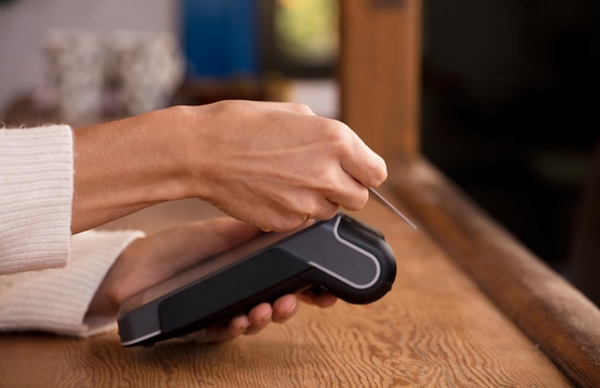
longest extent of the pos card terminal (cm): 16.8
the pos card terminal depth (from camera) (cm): 77.9
